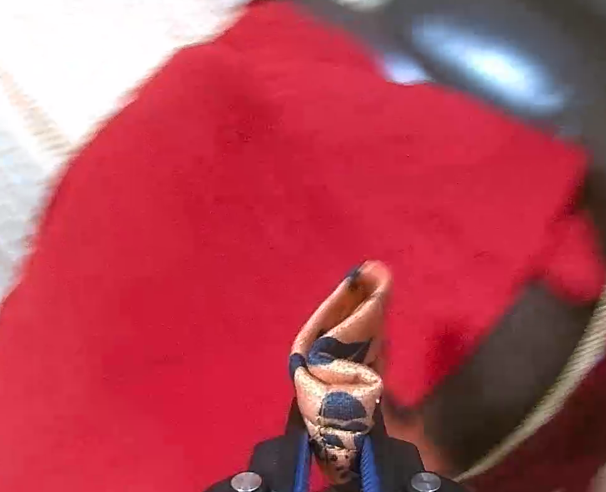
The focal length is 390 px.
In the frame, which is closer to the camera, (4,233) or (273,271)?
(273,271)

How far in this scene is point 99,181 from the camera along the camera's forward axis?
42.6 cm

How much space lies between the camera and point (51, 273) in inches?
18.06

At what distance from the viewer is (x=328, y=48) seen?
1.089 feet

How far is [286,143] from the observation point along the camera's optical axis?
12.95 inches

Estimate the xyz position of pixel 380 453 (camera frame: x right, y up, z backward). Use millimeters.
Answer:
(19, -50, -83)

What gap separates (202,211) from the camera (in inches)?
14.35

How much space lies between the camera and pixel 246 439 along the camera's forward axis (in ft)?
1.104

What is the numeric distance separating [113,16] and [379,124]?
0.466 m

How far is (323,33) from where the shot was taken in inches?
13.48

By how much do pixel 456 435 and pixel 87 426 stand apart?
451 millimetres

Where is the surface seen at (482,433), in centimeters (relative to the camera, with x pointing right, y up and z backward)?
(14.6, -15.0, -26.2)

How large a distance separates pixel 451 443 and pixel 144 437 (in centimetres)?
33.3

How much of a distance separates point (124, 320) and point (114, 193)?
146mm

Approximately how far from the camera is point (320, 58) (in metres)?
0.328

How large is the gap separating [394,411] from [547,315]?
5.95 inches

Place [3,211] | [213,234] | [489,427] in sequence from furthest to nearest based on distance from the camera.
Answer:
[3,211] > [213,234] > [489,427]

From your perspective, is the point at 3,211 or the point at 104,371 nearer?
the point at 104,371

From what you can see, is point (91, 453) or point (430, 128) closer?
point (430, 128)

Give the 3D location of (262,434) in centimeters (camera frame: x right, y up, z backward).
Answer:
(-4.0, -17.7, -33.3)

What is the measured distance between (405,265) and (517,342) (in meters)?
0.112

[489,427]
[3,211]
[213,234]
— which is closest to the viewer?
[489,427]

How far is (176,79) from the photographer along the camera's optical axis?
1.230 feet
